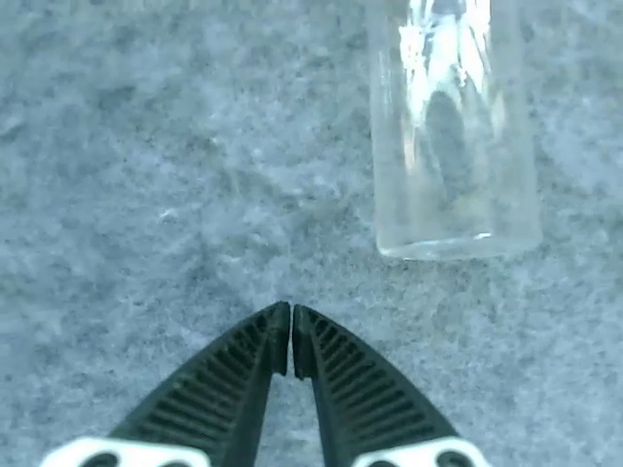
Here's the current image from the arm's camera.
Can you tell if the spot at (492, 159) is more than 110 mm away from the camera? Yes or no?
Yes.
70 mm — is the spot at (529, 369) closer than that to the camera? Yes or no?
No.
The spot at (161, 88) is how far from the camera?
152 mm.
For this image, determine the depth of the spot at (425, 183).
140 mm.
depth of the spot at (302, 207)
143 mm.
